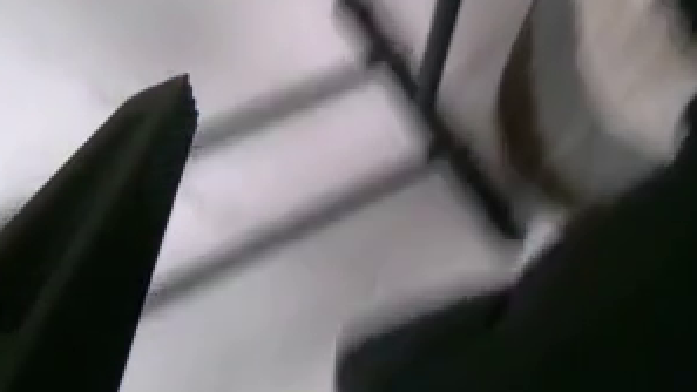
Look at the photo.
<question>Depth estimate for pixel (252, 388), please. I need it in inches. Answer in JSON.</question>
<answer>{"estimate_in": 29.9}</answer>
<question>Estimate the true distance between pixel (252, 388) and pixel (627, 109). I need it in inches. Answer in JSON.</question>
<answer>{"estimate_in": 17.4}</answer>
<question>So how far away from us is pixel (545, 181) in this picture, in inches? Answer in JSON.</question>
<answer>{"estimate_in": 31.3}</answer>
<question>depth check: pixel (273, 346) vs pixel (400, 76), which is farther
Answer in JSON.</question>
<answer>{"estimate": "pixel (400, 76)"}</answer>
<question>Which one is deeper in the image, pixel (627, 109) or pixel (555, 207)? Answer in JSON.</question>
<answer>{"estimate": "pixel (555, 207)"}</answer>
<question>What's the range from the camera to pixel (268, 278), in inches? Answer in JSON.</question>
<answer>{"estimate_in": 31.7}</answer>
